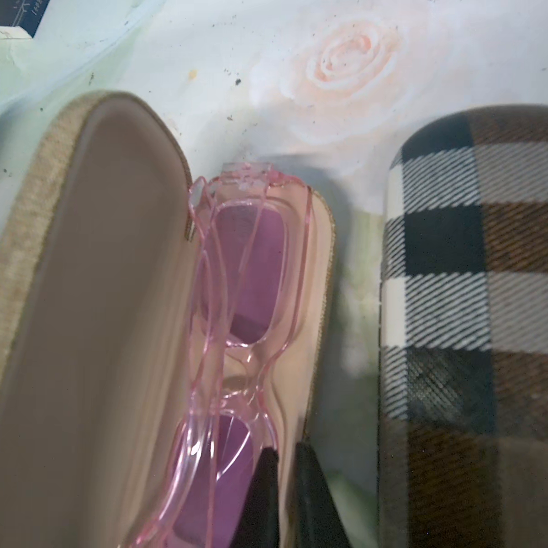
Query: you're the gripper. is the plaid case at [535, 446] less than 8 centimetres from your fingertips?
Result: Yes.
